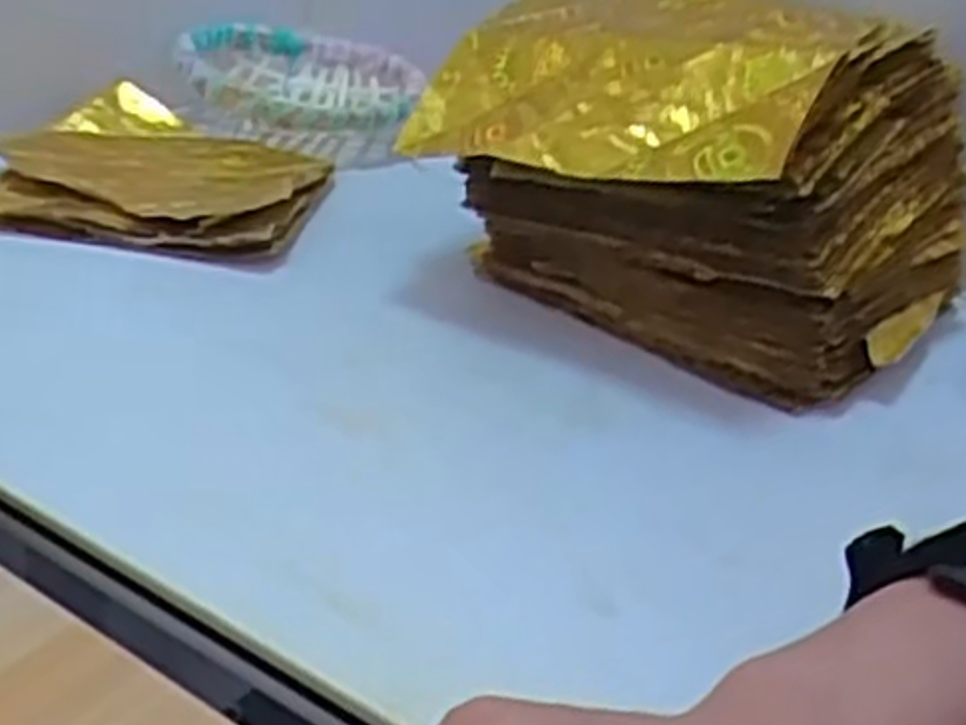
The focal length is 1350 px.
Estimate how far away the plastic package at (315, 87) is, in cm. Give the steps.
Endpoints: (173, 52), (405, 121)
True size ≈ 12.5 cm
Apparent size = sqrt((405 - 173)^2 + (121 - 52)^2) = 242 px
Depth = focal length * true size / apparent size = 1350 * 12.5 / 242 = 69.7 cm
